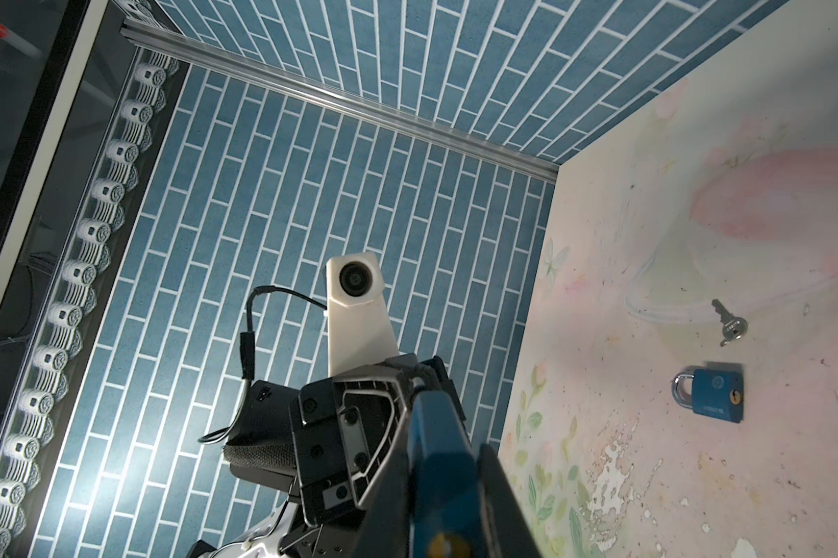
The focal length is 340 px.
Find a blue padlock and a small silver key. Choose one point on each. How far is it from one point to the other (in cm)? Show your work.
Blue padlock: pixel (715, 399), depth ≈ 28.9 cm
Small silver key: pixel (735, 325), depth ≈ 30.2 cm
Offset in the image plane ≈ 6.3 cm
Depth offset = 30.2 - 28.9 = 1.3 cm
Straight-line distance = √(offset in the image plane² + depth offset²) = √(6.3² + 1.3²) = 6.4 cm
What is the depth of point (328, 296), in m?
0.207
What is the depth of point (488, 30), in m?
0.481
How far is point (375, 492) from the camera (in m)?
0.074
